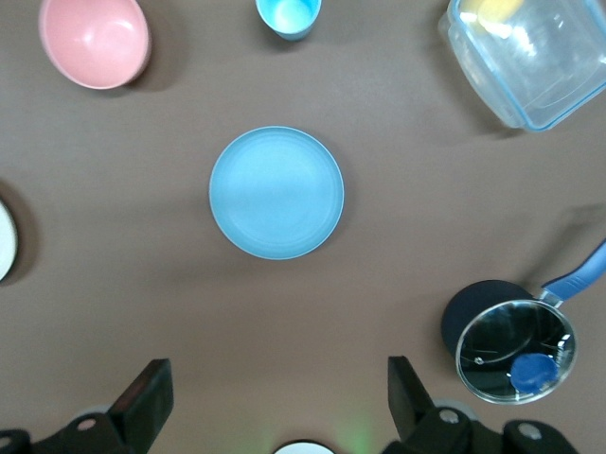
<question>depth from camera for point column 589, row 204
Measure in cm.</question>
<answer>Roughly 55.0 centimeters.</answer>
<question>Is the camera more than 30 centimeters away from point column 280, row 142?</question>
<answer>Yes</answer>
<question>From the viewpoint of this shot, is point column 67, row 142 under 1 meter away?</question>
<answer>Yes</answer>
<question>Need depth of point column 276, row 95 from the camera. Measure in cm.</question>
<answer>Around 52.8 centimeters.</answer>
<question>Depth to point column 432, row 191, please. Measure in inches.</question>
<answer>I'd say 21.8 inches.</answer>
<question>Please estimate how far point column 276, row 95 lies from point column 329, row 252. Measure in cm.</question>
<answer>Best guess: 25.0 centimeters.</answer>
